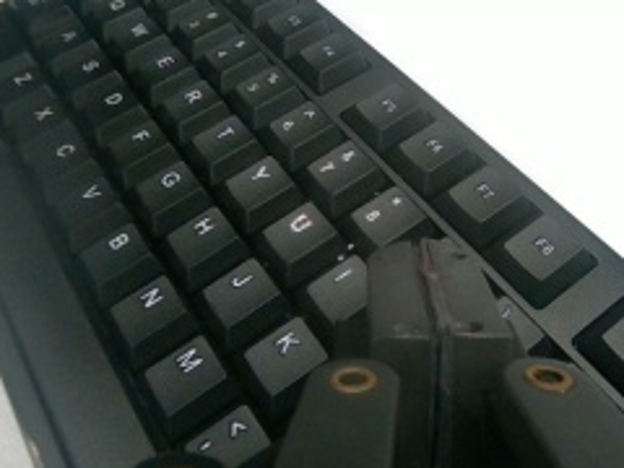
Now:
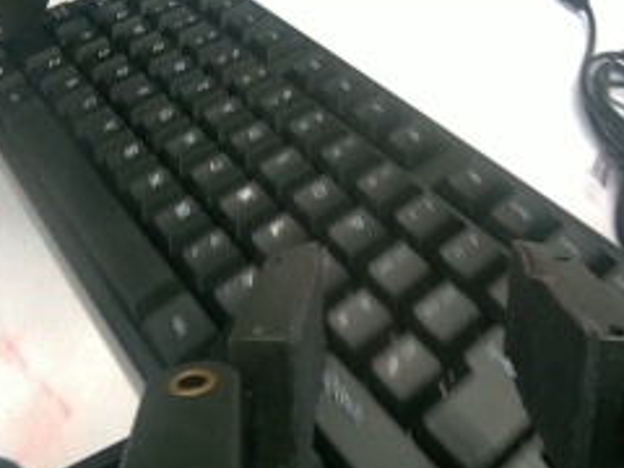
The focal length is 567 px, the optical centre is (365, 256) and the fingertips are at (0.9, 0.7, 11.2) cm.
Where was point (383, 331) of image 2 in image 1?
out of view
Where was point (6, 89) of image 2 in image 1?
out of view
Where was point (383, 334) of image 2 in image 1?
out of view
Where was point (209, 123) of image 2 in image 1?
[232, 199]
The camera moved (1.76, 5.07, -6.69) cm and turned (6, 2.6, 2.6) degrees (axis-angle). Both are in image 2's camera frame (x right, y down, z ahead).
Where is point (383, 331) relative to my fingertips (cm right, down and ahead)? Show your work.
In image 1: out of view, so can't triangulate
Estimated depth ≈ 15.1 cm
Right of the camera = (x - centre x) * depth / focal length = (383 - 365) * 15.1 / 567 = 0.5 cm
Down from the camera = (y - centre y) * depth / focal length = (331 - 256) * 15.1 / 567 = 2.0 cm
Offset = (right, down, depth) - fingertips = (0.5, 2.0, 15.1) - (0.9, 0.7, 11.2) = (-0.4, 1.3, 3.9) cm
Would the fingertips close on that exact spot? no
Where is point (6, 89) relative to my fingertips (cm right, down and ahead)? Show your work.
In image 1: out of view, so can't triangulate
Estimated depth ≈ 22.9 cm
Right of the camera ≈ -14.7 cm
Down from the camera ≈ -6.8 cm
Offset = (right, down, depth) - fingertips = (-14.7, -6.8, 22.9) - (0.9, 0.7, 11.2) = (-15.6, -7.5, 11.7) cm
Would the fingertips close on that exact spot? no
